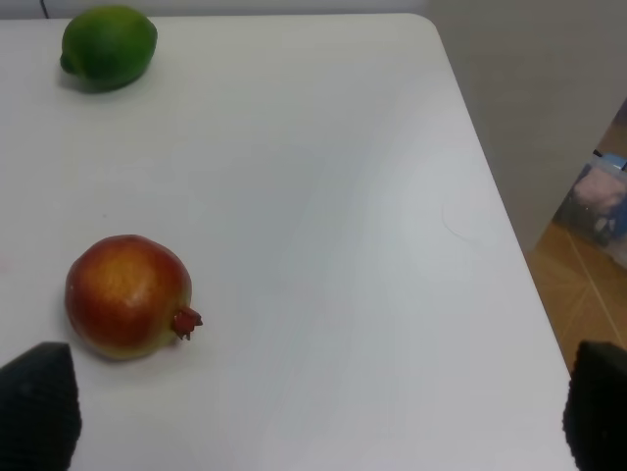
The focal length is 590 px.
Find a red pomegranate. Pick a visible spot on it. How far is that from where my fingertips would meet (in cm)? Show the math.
Where the fingertips would meet: at (334, 391), depth ≈ 12.0 cm
Red pomegranate: at (128, 294), depth ≈ 33.8 cm
Forward = object depth - fingertip depth = 33.8 - 12.0 = 21.8 cm
Right of the fingertips ≈ -10.9 cm
Down from the fingertips ≈ 0.1 cm
Distance = √(forward² + right² + down²) = √(21.8² + (-10.9)² + 0.1²) = 24.4 cm
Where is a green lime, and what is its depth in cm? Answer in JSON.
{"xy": [108, 46], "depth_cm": 50.3}
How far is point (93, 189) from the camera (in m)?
0.480
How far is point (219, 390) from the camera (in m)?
0.365
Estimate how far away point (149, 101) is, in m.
0.552
